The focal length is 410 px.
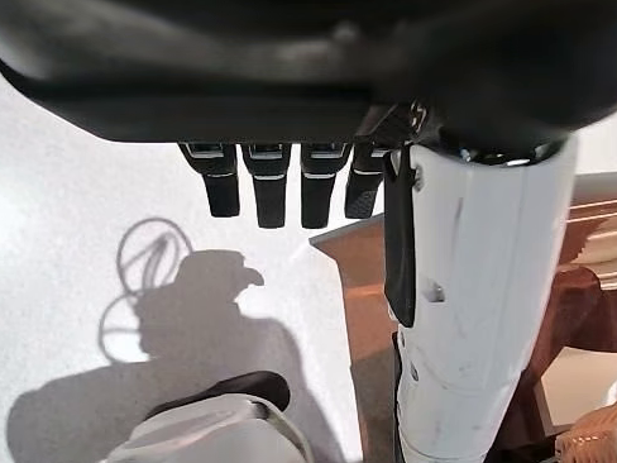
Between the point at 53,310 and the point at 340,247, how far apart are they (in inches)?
14.84

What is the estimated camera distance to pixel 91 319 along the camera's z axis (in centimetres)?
48.4

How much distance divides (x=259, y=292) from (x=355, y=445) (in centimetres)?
23.7

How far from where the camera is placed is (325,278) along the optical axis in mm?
583

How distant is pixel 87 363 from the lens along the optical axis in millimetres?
470

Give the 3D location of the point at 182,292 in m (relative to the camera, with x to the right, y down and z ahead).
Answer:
(-0.163, 0.080, 0.523)

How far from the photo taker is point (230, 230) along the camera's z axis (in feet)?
1.854

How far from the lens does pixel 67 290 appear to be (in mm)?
486

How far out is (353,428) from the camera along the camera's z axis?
1.745 ft

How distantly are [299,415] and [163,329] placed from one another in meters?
0.205

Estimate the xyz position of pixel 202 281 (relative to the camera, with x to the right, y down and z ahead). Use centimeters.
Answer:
(-14.0, 6.6, 53.4)

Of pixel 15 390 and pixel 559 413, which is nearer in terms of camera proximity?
pixel 15 390

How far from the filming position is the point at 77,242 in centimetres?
50.5

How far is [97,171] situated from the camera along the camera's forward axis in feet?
1.763

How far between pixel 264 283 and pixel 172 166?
207 mm

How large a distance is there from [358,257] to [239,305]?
0.612 ft

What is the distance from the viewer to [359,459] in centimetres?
52.4

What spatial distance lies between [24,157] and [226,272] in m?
0.293

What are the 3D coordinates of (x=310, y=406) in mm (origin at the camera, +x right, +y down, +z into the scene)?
(2, 229, 525)
